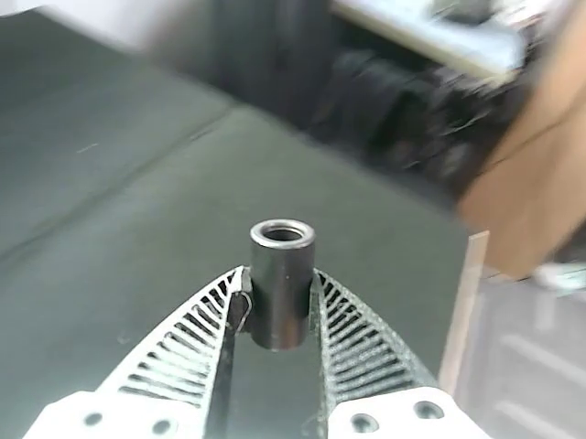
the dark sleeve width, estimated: 1.8 centimeters.
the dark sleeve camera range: 11.8 centimeters.
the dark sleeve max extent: 4.1 centimeters.
